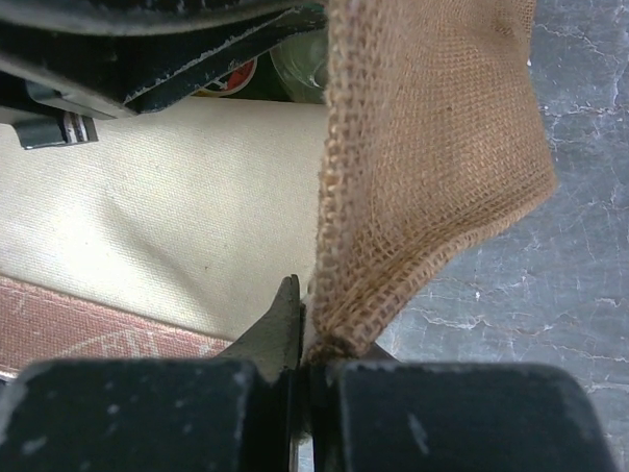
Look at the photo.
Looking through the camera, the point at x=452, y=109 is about 13.2 centimeters away.
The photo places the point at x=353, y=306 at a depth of 8.5 centimeters.
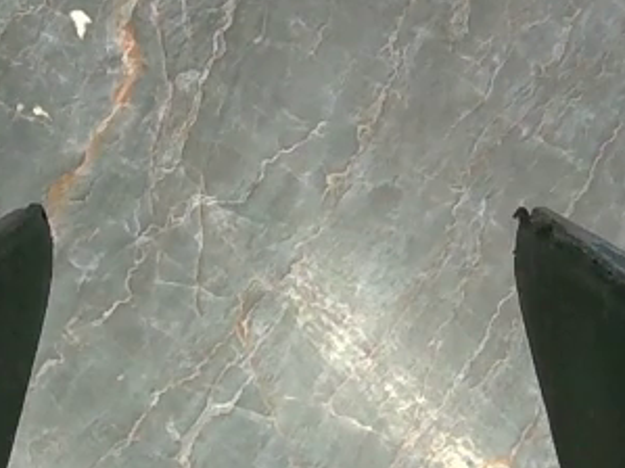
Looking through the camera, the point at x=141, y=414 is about 32.2 centimeters away.
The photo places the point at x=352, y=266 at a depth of 33.5 centimeters.
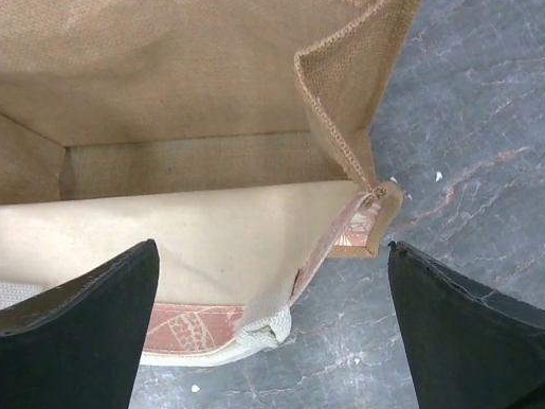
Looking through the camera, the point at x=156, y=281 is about 14.7 centimeters away.
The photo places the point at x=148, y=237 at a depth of 26.4 centimeters.
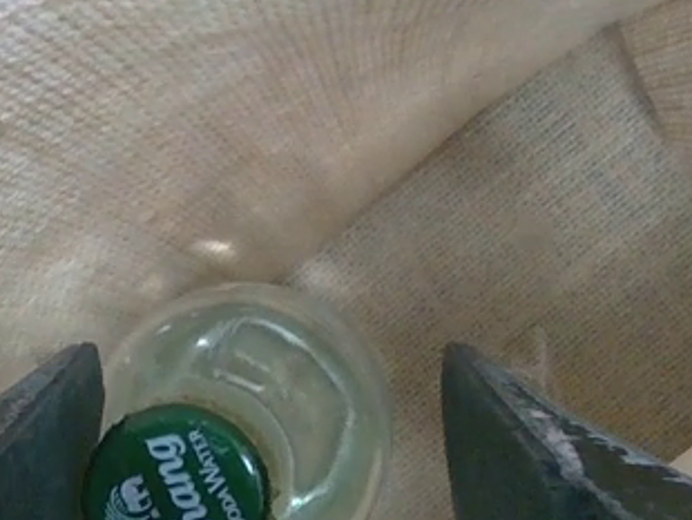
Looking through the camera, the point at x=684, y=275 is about 27.8 centimeters away.
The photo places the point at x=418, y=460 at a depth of 28.2 centimeters.
